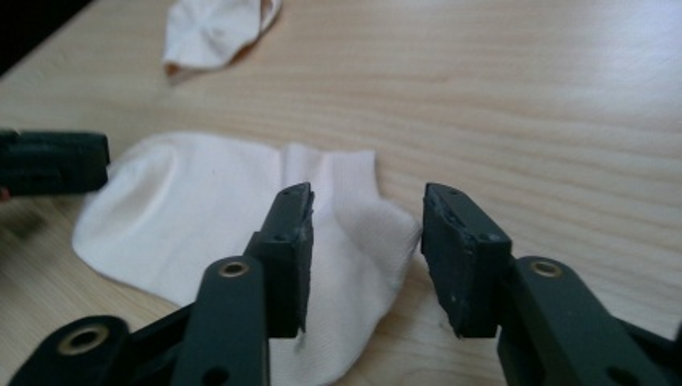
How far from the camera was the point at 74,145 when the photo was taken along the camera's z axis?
0.178 meters

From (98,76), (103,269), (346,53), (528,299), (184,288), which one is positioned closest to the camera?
(528,299)

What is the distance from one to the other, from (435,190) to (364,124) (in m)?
0.081

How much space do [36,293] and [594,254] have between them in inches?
9.49

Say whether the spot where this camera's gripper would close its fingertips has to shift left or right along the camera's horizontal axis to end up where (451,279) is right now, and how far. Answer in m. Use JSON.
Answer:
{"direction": "right", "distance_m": 0.017}

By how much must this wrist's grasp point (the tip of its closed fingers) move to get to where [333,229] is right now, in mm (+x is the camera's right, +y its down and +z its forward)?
(-11, 7, 14)

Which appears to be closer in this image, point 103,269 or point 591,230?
point 591,230

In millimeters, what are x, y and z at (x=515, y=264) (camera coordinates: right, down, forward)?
(35, 14, 69)

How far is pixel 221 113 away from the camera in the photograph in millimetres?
210

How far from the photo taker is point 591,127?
0.130 meters

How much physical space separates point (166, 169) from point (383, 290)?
0.458 feet

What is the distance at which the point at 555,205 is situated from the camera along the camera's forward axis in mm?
118

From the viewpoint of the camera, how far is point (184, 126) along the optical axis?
8.46 inches

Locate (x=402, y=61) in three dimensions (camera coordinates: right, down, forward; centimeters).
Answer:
(3.3, -6.9, 18.4)

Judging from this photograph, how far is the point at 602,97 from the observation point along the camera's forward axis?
0.135 metres

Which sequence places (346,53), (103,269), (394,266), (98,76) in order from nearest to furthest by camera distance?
(394,266)
(103,269)
(346,53)
(98,76)

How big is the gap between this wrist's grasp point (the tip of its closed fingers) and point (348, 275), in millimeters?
21

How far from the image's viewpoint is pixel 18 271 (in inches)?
7.38

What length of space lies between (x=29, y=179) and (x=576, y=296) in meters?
0.221

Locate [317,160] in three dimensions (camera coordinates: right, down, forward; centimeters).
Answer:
(-1.1, -1.5, 16.2)

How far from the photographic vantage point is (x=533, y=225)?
116mm

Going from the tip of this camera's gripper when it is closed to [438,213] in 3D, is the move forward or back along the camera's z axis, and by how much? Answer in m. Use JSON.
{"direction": "back", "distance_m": 0.026}

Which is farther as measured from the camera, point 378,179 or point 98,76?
point 98,76

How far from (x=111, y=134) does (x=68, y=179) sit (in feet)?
0.231

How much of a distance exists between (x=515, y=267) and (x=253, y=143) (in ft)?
0.475

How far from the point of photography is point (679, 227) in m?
0.103

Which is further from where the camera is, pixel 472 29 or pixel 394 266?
pixel 472 29
